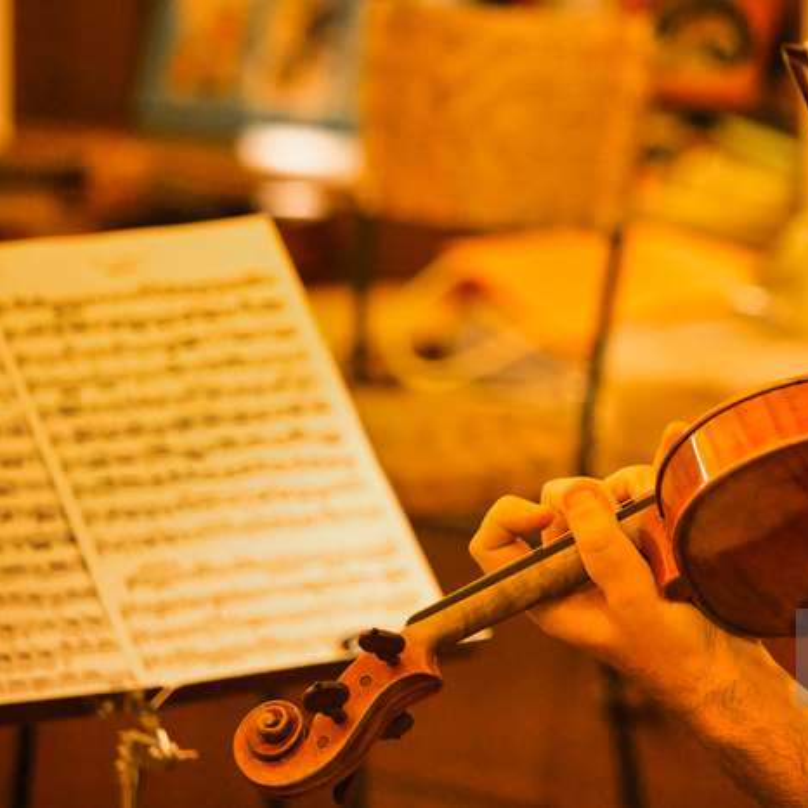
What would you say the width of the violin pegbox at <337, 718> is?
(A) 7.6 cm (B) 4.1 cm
B

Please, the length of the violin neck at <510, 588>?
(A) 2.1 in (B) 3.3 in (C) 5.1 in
C

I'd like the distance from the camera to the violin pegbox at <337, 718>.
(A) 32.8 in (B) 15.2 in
A

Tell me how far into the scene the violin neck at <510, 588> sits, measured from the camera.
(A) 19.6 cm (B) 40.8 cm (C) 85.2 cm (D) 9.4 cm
C

